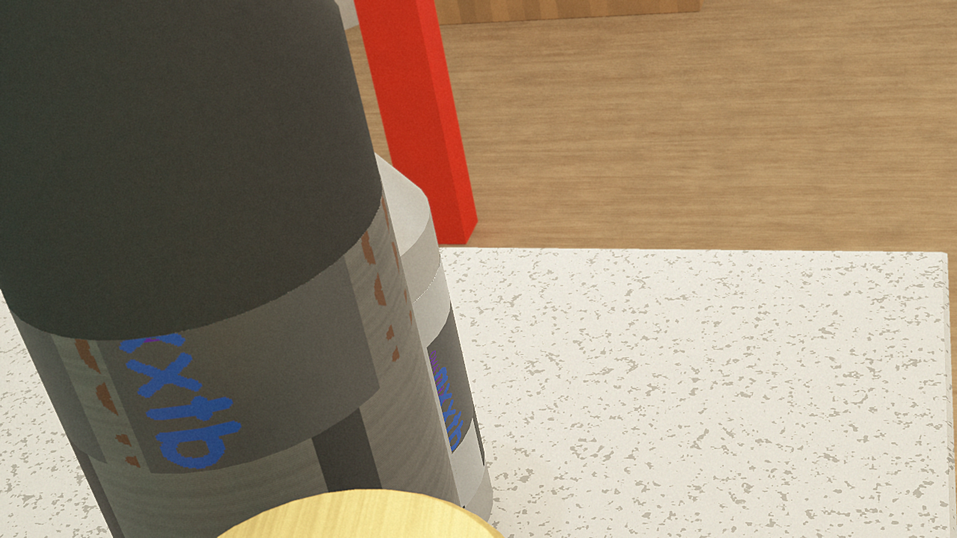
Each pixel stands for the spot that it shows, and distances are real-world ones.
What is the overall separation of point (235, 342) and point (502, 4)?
2.821 meters

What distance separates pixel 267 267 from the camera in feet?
0.706

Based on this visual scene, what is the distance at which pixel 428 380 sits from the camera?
0.270 metres

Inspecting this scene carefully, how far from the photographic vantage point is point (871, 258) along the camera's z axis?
1.500ft

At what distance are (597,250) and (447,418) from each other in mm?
164

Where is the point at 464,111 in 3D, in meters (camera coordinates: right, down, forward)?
(-0.029, -0.329, 2.616)

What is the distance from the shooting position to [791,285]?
451mm

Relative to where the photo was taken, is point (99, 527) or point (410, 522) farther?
point (99, 527)

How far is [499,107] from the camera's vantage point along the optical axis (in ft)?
8.549

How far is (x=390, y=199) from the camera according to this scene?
0.319 m

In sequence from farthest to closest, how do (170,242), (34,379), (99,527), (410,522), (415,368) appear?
(34,379) → (99,527) → (415,368) → (170,242) → (410,522)

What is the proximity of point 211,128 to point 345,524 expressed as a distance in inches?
2.62

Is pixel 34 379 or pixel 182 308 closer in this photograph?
pixel 182 308

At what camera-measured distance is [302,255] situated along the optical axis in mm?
219

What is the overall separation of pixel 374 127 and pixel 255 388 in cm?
243.0

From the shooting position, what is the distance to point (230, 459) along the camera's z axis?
0.758ft

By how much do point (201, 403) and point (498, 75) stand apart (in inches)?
100.66

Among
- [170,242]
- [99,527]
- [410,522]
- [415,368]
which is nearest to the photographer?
[410,522]

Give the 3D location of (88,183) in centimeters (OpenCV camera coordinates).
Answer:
(-6.2, -1.4, 19.9)

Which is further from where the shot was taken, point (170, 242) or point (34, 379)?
point (34, 379)

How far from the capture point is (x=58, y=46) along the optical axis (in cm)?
19.3

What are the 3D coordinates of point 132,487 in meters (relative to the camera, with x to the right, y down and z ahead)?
(-0.066, 0.042, 0.239)

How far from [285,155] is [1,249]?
0.171ft
